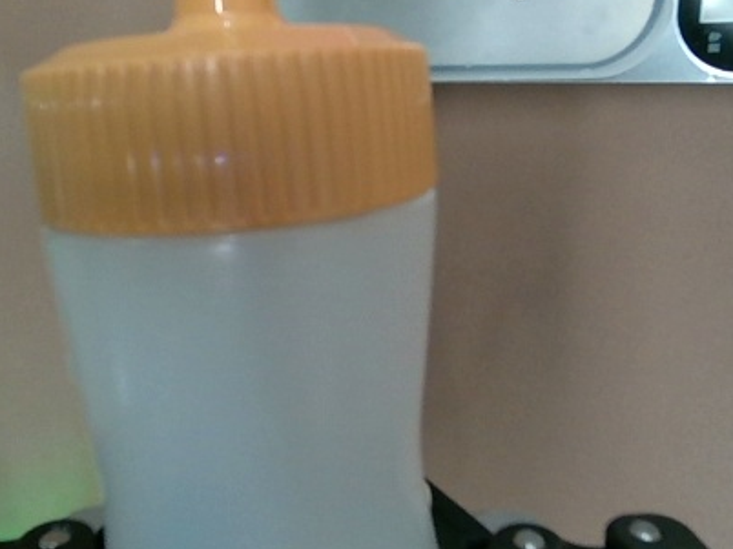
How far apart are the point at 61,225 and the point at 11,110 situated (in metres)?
0.290

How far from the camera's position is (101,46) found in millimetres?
77

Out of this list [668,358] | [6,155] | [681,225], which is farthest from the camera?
[6,155]

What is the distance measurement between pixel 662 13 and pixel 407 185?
14.2 cm

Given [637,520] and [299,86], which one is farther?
[637,520]

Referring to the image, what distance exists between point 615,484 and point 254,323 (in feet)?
0.821

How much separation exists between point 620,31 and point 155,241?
161 mm

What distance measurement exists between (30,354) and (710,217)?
1.144 ft

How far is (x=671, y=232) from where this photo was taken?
0.245 metres

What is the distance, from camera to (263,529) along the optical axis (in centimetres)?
9.2

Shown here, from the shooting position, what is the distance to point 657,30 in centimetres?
19.2

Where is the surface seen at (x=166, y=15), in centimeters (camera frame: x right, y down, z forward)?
(-8.2, -10.7, 28.1)

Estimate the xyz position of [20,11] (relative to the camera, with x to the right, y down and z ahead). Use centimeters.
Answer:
(-15.5, -11.8, 30.6)

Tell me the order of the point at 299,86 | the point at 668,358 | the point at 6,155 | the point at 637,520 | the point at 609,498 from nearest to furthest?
the point at 299,86
the point at 637,520
the point at 668,358
the point at 609,498
the point at 6,155

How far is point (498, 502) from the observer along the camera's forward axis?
318 mm

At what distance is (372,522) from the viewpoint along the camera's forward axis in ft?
0.330

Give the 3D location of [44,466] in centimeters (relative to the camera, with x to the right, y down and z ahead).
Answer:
(-19.3, 11.4, 43.1)

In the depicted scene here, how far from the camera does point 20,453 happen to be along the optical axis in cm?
43.6

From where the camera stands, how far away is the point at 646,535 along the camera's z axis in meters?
0.105

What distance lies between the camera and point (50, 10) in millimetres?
300

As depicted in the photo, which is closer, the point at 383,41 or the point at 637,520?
the point at 383,41

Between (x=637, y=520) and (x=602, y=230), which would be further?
(x=602, y=230)

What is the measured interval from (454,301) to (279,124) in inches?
8.51
